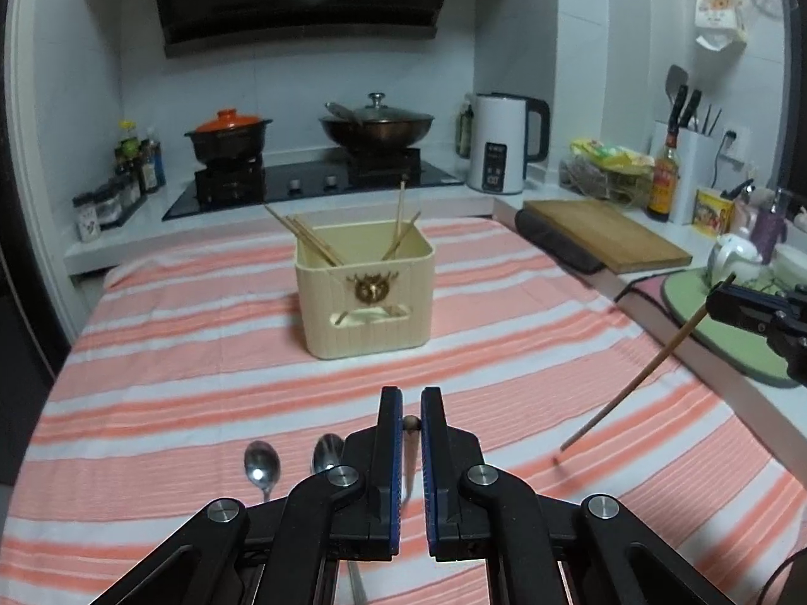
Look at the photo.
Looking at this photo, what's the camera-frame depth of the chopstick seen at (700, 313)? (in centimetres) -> 18.5 centimeters, roughly.
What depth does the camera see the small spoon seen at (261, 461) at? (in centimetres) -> It's about 31.5 centimeters away.
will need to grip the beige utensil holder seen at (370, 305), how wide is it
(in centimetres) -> My estimate is 15.5 centimeters.
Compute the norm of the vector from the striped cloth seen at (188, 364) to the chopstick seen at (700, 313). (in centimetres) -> I'd say 52.9 centimeters.
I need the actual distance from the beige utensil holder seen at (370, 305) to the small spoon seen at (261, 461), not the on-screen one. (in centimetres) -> I'd say 21.1 centimeters.
